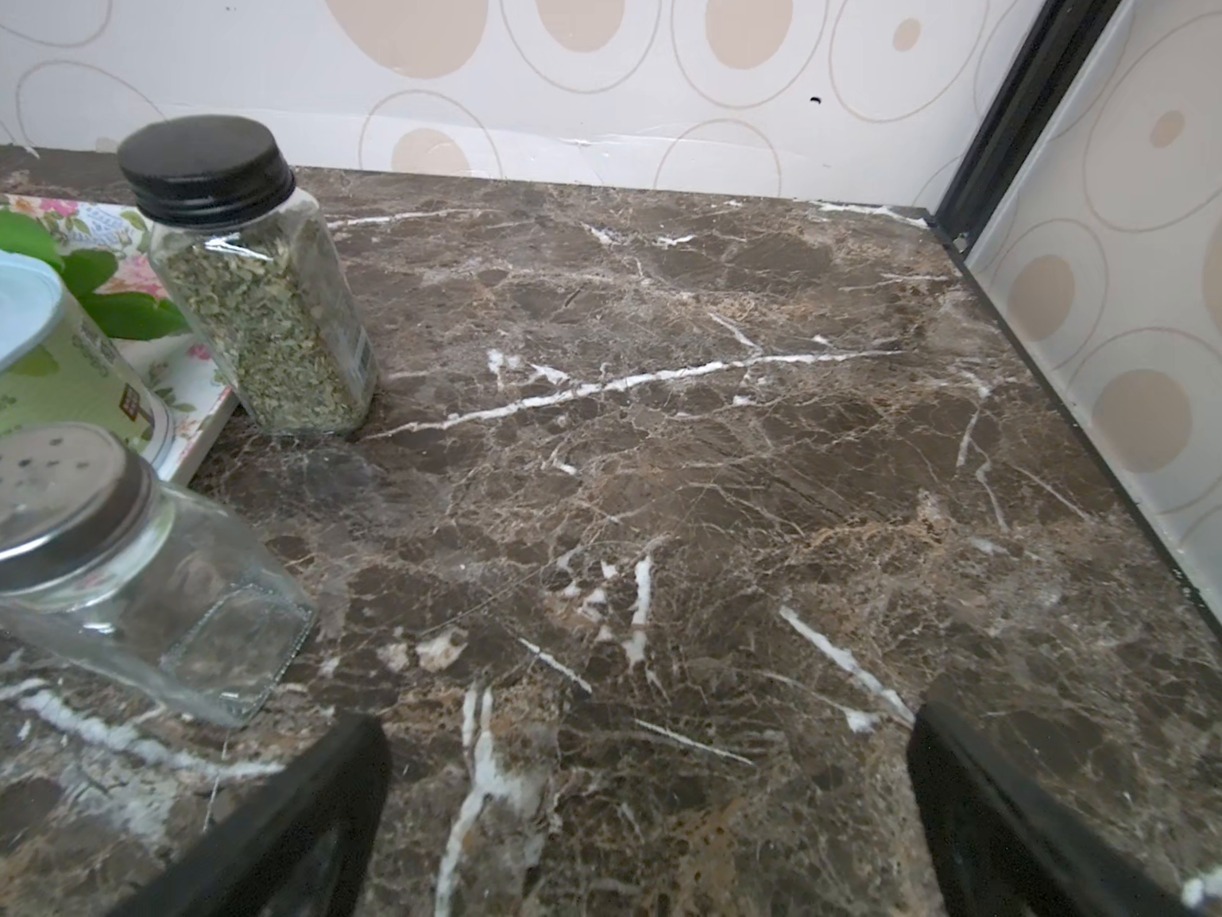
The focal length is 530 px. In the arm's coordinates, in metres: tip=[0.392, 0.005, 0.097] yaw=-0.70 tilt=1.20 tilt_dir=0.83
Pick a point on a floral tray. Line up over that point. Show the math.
Floral tray: at (161, 369)
Where the gripper would land: (613, 824)
Error right in the image ≈ -0.207 m
Error up in the image ≈ 0.157 m
Image right, in the arm's axes = (cos(yaw), sin(yaw)) = (cos(-0.70), sin(-0.70)) = (0.765, -0.644)
Image up, in the arm's axes = (-sin(yaw), cos(yaw)) = (0.644, 0.765)
Move = error right × image right + error up × image up = -0.207 × (0.765, -0.644) + 0.157 × (0.644, 0.765) = (-0.057, 0.253) m
Target = tip + move = (0.392, 0.005) + (-0.057, 0.253) = (0.335, 0.258) m
Distance to move = √((-0.057)² + 0.253²) = 0.259 m
Lined up to begin with (within 0.02 m)? 0.259 ≥ 0.02, so no
